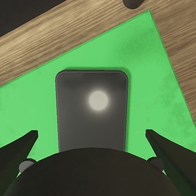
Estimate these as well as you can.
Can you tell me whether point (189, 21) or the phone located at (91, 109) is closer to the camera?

The phone located at (91, 109) sits closer.

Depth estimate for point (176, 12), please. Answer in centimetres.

Somewhere near 79.8 centimetres.

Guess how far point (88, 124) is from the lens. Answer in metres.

Approximately 0.195 metres.

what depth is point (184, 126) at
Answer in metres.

Approximately 0.202 metres.

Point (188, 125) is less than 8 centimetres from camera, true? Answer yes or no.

No

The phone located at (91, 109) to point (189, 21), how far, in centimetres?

~81.4 centimetres

